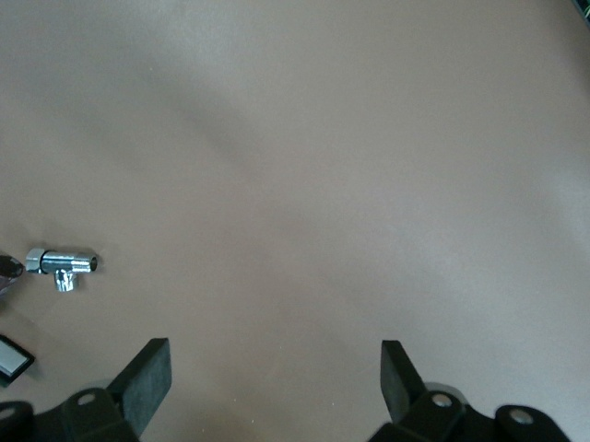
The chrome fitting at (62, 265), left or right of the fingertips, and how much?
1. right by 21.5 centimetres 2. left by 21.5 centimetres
2
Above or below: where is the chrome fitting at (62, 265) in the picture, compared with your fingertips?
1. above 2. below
1
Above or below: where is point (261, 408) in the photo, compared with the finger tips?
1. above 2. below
2
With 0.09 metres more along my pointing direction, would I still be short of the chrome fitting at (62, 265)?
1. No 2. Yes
2
